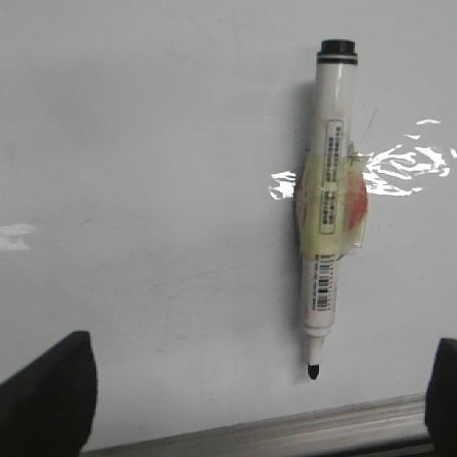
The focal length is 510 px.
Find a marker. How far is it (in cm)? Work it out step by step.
Position in the image: (326, 198)
Edges: (331, 40), (331, 325)
Span in pixels = 325 - 40 = 285 px
Real span ≈ 11.1 cm
Distance = focal length × real span / span in pixels = 510 × 11.1 / 285 = 19.9 cm
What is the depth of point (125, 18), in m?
0.204
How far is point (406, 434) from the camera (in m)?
0.236
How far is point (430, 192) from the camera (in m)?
0.221
